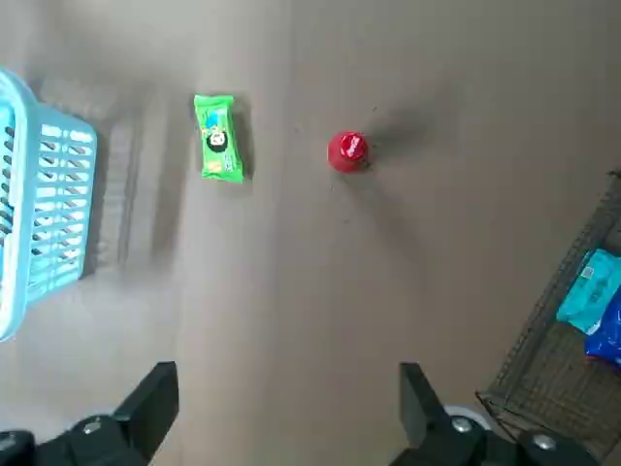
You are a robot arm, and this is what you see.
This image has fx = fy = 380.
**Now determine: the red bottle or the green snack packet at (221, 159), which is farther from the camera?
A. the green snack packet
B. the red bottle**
A

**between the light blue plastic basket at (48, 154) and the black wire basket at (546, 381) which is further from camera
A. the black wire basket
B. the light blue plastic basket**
A

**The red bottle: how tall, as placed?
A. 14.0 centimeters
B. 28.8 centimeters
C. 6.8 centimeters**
A

